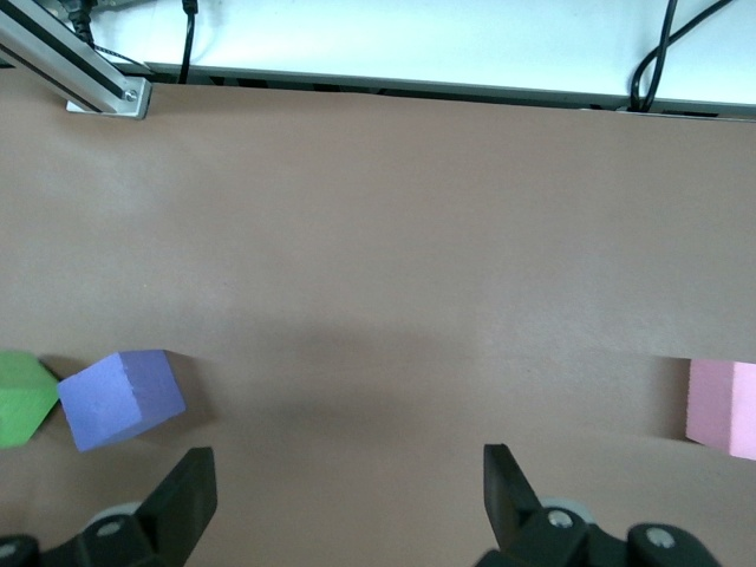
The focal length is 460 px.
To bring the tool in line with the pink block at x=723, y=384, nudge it right.
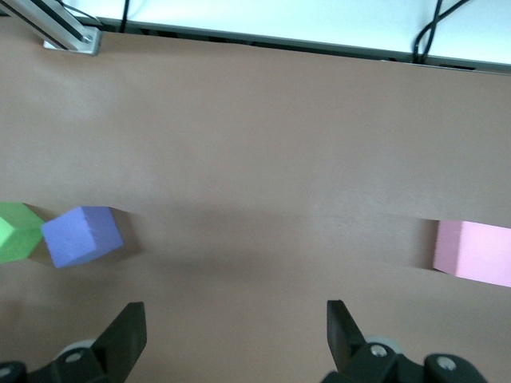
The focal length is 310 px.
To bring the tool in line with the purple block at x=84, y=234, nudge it left.
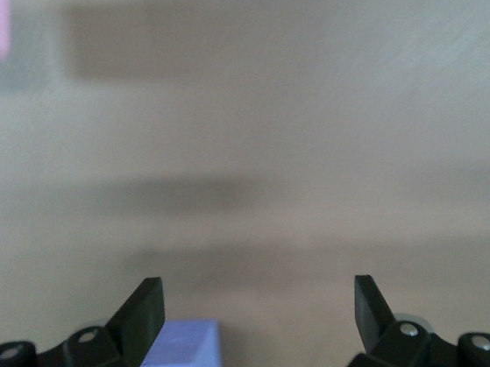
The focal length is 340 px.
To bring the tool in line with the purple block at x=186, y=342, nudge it left.
